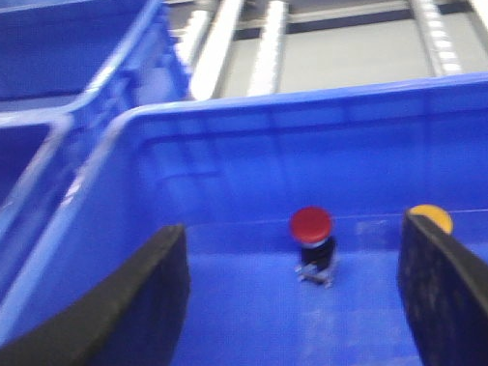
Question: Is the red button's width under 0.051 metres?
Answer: Yes

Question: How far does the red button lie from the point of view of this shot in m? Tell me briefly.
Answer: 0.419 metres from the camera.

